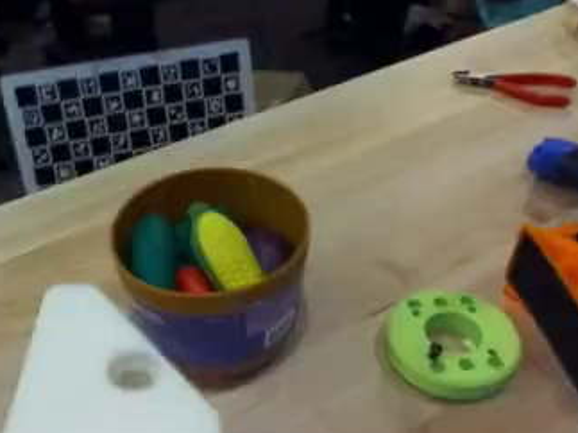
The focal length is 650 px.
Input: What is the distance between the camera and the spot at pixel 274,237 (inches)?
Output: roughly 19.1 in
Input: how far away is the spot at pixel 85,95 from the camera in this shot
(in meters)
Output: roughly 1.597 m
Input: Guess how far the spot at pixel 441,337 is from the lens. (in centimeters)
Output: roughly 49.1 cm
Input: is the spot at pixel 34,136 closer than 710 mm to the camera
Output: no
